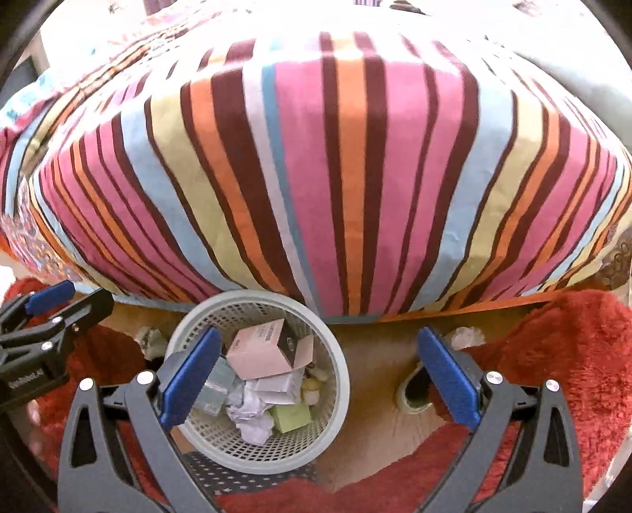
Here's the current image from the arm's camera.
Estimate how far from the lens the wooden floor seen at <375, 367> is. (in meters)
Approximately 0.463 metres.
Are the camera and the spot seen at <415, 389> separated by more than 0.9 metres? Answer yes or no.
no
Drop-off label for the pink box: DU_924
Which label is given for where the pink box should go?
The pink box should go to DU_924.
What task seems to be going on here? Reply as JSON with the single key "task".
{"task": "handling items in a waste basket beside a bed"}
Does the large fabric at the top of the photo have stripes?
Yes, the large fabric has stripes in many colours.
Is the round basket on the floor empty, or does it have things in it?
The basket has several things in it.
